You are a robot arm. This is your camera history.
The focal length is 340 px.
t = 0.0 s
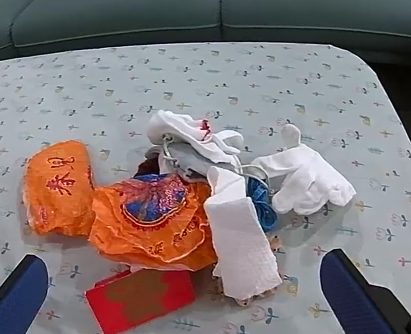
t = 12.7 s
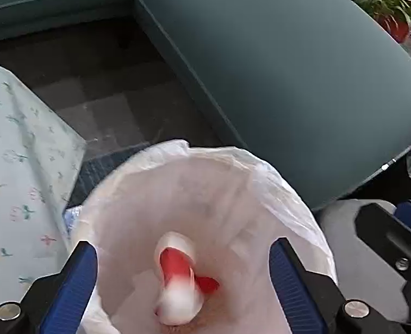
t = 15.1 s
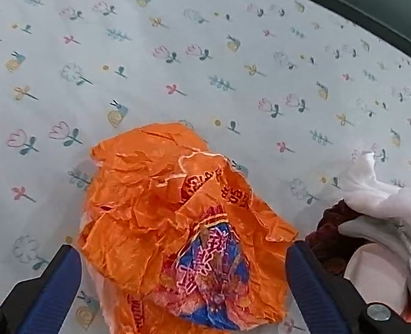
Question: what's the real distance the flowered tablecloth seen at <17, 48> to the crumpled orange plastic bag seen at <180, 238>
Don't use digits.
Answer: Eight inches

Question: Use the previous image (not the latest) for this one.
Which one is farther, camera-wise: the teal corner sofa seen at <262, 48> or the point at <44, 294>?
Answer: The teal corner sofa seen at <262, 48>

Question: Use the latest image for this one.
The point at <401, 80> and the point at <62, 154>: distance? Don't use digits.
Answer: Sixteen inches

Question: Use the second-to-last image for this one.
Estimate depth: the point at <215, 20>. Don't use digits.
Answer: Twenty-six inches

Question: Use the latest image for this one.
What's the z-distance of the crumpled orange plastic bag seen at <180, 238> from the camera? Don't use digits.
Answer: Six inches

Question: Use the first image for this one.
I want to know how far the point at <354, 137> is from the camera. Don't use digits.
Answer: Sixteen inches

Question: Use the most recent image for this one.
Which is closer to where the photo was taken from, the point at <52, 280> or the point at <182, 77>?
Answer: The point at <52, 280>

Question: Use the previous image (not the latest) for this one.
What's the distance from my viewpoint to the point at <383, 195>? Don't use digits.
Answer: Thirty-three inches

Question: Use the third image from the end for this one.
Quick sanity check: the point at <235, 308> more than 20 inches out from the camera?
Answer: No

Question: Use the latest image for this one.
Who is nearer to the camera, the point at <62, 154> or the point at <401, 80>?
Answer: The point at <62, 154>

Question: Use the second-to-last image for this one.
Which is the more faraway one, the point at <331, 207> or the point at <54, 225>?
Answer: The point at <331, 207>

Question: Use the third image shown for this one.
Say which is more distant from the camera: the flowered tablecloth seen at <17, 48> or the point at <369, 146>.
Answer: The point at <369, 146>

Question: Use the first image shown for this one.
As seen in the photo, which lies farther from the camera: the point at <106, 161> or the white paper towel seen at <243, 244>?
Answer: The point at <106, 161>

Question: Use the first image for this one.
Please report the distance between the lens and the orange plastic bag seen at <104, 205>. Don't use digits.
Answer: Twelve inches

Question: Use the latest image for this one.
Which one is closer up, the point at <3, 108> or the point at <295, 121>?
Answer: The point at <3, 108>

